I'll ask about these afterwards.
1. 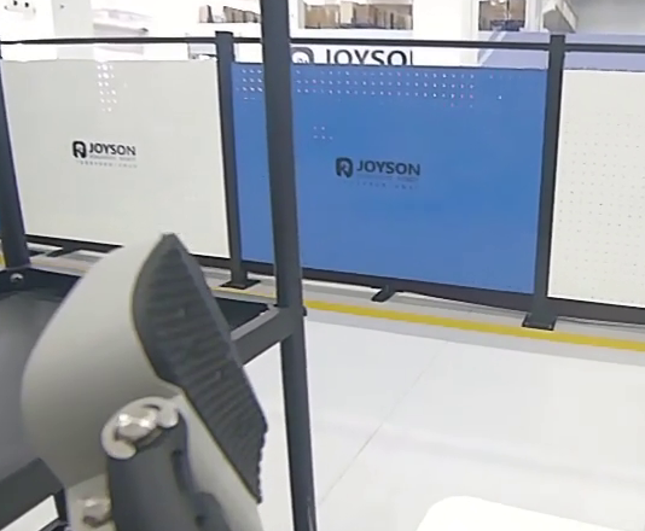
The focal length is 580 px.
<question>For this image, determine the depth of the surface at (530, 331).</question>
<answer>roughly 2.30 m</answer>
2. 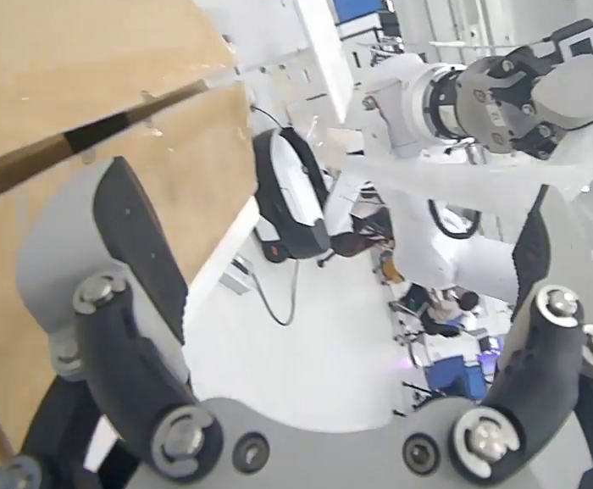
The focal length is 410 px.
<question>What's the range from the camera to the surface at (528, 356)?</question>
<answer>roughly 0.07 m</answer>
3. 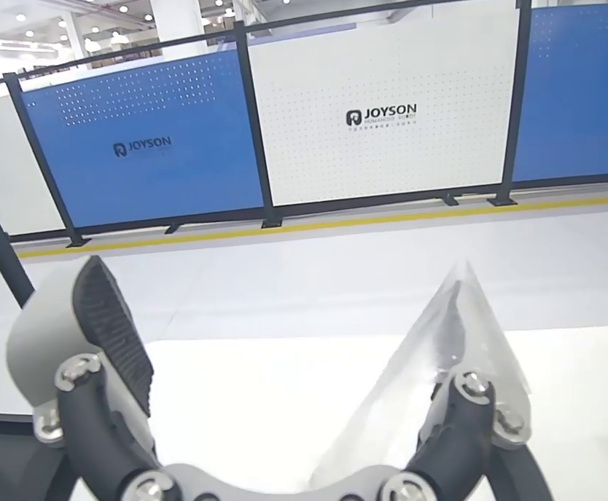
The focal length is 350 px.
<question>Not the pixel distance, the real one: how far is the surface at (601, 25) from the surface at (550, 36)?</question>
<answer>roughly 0.27 m</answer>
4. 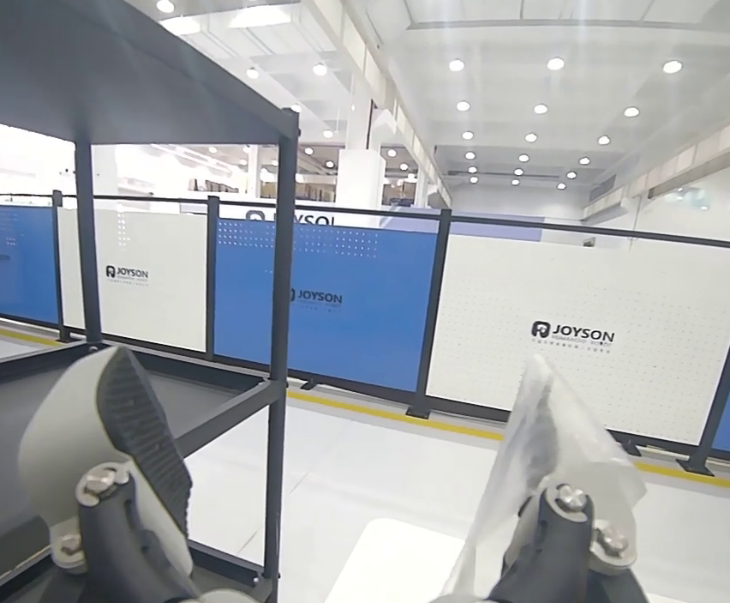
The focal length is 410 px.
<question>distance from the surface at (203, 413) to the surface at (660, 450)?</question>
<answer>roughly 2.57 m</answer>
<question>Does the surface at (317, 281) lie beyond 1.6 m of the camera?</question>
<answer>yes</answer>
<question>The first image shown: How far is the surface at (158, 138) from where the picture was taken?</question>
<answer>roughly 2.94 m</answer>
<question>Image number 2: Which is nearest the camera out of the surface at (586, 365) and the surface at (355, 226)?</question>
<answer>the surface at (586, 365)</answer>
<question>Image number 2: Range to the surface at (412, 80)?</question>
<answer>roughly 0.36 m</answer>
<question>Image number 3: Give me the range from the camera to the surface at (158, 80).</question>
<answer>roughly 1.98 m</answer>
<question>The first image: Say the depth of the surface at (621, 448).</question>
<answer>roughly 1.49 m</answer>
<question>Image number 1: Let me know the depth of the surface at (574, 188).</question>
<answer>roughly 2.12 m</answer>
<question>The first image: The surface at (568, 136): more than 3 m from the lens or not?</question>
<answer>no</answer>
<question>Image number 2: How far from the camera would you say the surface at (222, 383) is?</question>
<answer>roughly 1.89 m</answer>
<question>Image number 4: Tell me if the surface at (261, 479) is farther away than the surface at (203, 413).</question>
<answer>yes</answer>
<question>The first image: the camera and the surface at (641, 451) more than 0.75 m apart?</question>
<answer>yes</answer>
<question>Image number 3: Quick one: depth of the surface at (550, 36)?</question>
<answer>roughly 1.85 m</answer>
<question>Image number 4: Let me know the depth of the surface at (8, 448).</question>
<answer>roughly 0.32 m</answer>
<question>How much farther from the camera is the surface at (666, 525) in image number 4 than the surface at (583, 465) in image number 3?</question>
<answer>1.31 m</answer>
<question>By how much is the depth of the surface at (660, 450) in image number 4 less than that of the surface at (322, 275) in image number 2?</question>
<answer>1.13 m</answer>
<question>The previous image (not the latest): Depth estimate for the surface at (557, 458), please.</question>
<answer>roughly 0.24 m</answer>
